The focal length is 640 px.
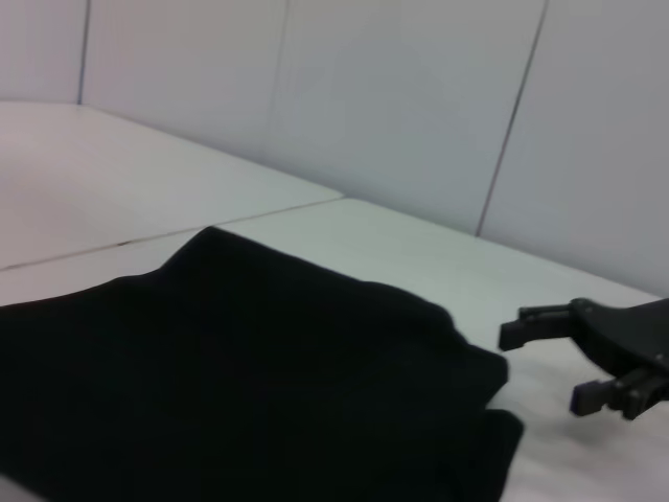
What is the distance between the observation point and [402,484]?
32.7 cm

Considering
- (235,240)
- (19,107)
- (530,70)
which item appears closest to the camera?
(235,240)

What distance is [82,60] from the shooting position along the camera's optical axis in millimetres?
1148

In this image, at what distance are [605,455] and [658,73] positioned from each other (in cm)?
57.4

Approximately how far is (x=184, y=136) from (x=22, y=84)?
0.273m

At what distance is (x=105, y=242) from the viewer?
568 mm

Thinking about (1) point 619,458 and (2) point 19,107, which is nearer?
(1) point 619,458

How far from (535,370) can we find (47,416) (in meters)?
0.362

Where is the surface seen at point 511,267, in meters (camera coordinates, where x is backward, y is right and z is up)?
(-0.806, 0.233, -0.015)

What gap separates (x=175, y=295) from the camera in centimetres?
48.6

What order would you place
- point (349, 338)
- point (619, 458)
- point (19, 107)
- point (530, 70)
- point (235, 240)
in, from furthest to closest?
point (19, 107), point (530, 70), point (235, 240), point (349, 338), point (619, 458)

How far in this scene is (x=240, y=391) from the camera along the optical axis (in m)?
0.377

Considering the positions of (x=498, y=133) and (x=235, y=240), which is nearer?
(x=235, y=240)

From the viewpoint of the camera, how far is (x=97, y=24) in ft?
3.715

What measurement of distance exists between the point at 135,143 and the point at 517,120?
56.8 cm

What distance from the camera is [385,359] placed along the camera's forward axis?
1.504ft

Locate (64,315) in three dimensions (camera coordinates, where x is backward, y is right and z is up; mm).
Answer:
(-421, -172, -39)

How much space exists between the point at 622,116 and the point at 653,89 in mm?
47

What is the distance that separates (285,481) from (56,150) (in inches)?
26.37

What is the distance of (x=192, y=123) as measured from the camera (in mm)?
1100

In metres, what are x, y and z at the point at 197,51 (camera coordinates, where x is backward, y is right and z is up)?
(-1.065, -0.216, 0.339)

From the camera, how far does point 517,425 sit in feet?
1.346

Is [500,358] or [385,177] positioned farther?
[385,177]
